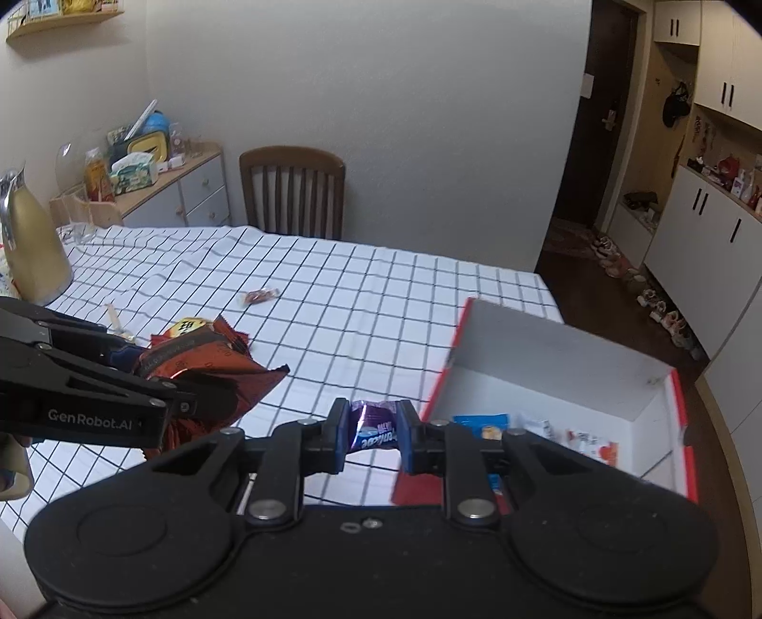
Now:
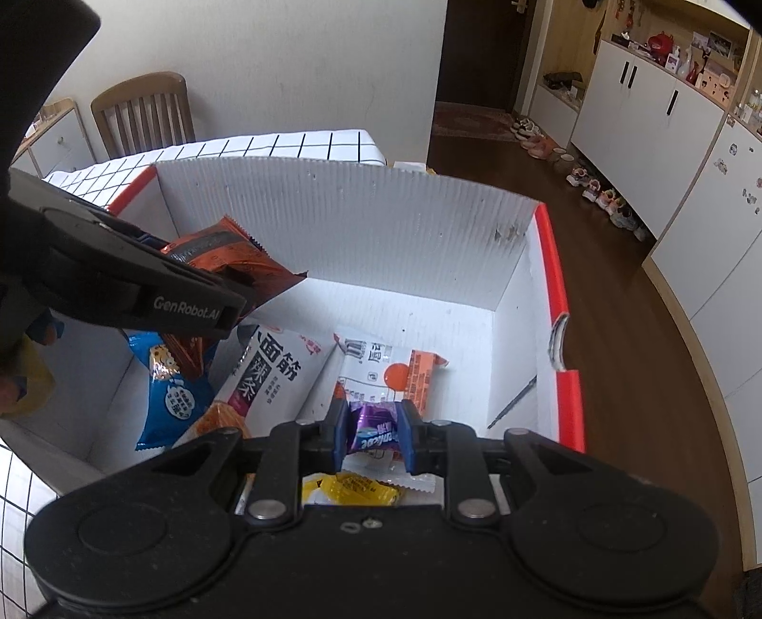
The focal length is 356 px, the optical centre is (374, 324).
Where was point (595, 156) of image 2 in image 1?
[663, 279]
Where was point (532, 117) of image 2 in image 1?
[610, 235]
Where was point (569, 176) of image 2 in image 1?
[640, 297]
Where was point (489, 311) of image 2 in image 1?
[628, 421]
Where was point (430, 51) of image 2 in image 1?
[551, 183]
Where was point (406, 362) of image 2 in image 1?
[607, 445]
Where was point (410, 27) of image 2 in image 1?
[539, 159]
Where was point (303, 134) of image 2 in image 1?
[495, 269]
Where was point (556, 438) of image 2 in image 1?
[684, 470]
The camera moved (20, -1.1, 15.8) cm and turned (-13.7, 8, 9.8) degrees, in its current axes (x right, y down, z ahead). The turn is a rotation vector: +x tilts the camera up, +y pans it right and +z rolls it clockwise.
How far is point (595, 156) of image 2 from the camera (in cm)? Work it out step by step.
Match in image 1: (663, 279)
Lens distortion: too large to triangulate
Estimated depth ≈ 162.2 cm
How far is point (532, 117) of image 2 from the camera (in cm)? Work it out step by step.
Match in image 1: (610, 235)
Lens distortion: too large to triangulate
Estimated depth ≈ 220.0 cm
